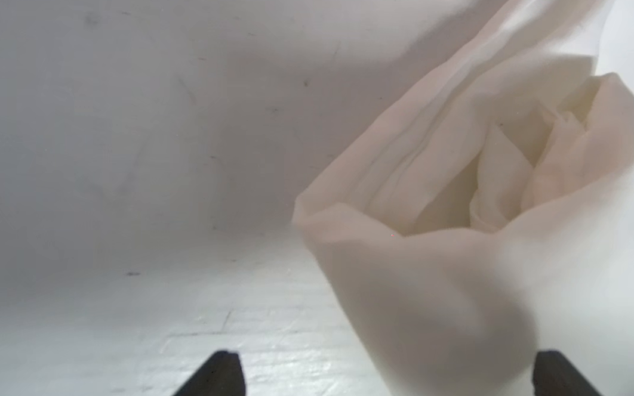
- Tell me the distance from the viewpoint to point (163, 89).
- 134 mm
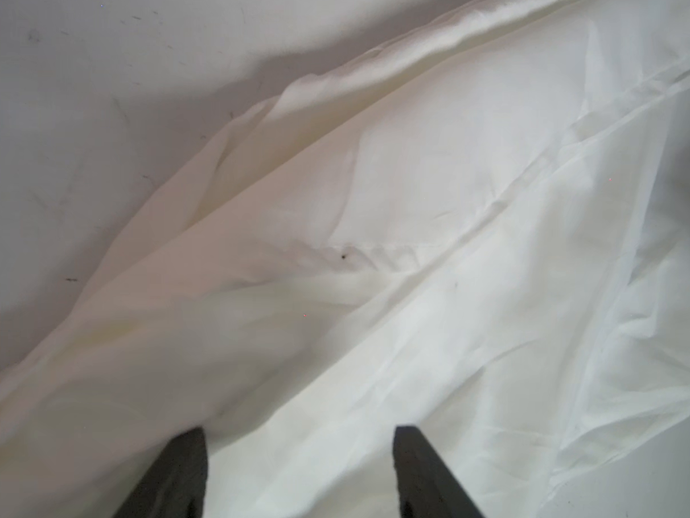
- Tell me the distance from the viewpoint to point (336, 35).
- 152 mm
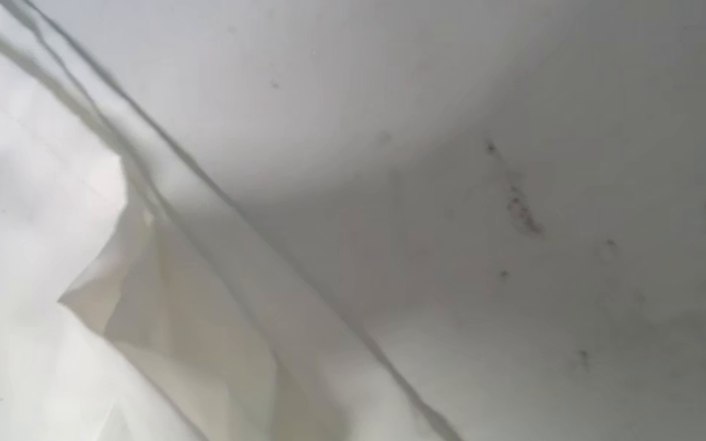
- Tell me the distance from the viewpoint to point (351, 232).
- 136 mm
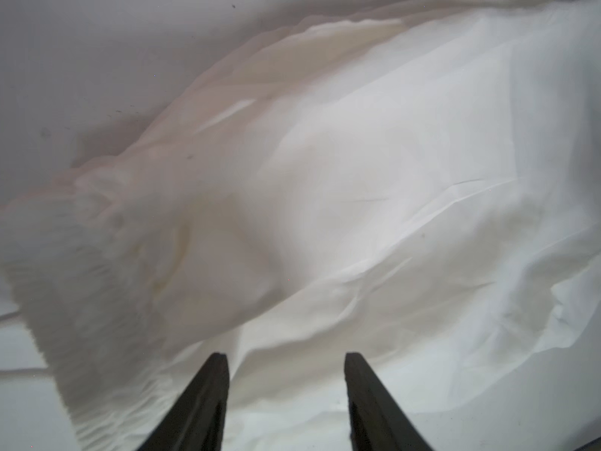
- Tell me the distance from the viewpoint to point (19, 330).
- 113 mm
